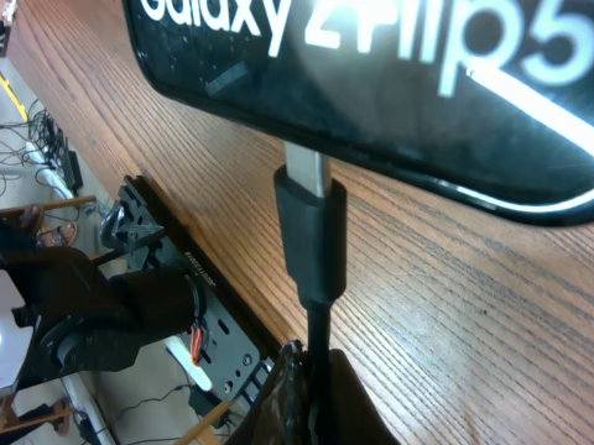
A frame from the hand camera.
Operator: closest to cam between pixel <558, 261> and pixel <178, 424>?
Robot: pixel <558, 261>
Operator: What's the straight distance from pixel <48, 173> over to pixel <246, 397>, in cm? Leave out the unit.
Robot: 254
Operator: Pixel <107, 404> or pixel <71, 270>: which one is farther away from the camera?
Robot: pixel <107, 404>
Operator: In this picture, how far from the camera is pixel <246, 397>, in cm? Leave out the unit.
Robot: 35
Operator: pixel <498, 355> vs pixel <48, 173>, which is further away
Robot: pixel <48, 173>
